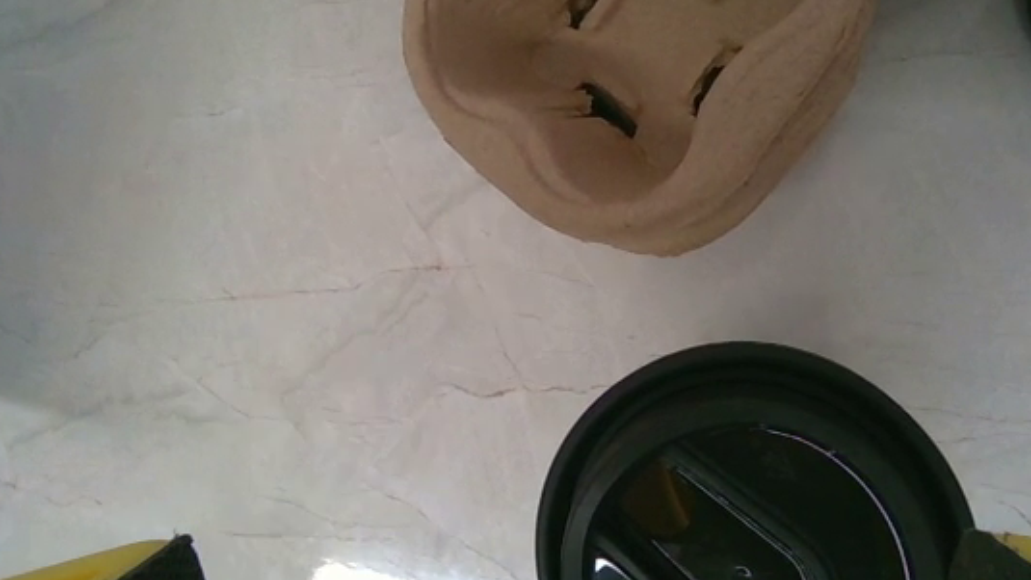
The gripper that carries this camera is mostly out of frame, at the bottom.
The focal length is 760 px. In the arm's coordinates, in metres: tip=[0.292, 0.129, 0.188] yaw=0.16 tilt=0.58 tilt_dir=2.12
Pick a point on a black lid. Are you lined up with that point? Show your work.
Black lid: pixel (754, 521)
Where the gripper would land: (646, 490)
Offset right in the image ≈ 0.020 m
Offset up in the image ≈ -0.005 m
Image right, in the arm's axes = (cos(yaw), sin(yaw)) = (cos(0.16), sin(0.16)) = (0.987, 0.159)
Image up, in the arm's axes = (-sin(yaw), cos(yaw)) = (-0.159, 0.987)
Move = offset right × image right + offset up × image up = 0.020 × (0.987, 0.159) + (-0.005) × (-0.159, 0.987) = (0.021, -0.002) m
New position = tip + move = (0.292, 0.129) + (0.021, -0.002) = (0.313, 0.127) m
Length of the move = √(0.021² + (-0.002)²) = 0.021 m
Lined up (within 0.02 m)? 0.021 ≥ 0.02, so no
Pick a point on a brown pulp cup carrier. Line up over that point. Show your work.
Brown pulp cup carrier: pixel (638, 0)
Where the gripper would land: (646, 490)
Offset right in the image ≈ -0.008 m
Offset up in the image ≈ 0.127 m
Image right, in the arm's axes = (cos(yaw), sin(yaw)) = (cos(0.16), sin(0.16)) = (0.987, 0.159)
Image up, in the arm's axes = (-sin(yaw), cos(yaw)) = (-0.159, 0.987)
Move = offset right × image right + offset up × image up = -0.008 × (0.987, 0.159) + 0.127 × (-0.159, 0.987) = (-0.028, 0.124) m
New position = tip + move = (0.292, 0.129) + (-0.028, 0.124) = (0.264, 0.253) m
Length of the move = √((-0.028)² + 0.124²) = 0.127 m
Lined up already (within 0.02 m)? 0.127 ≥ 0.02, so no
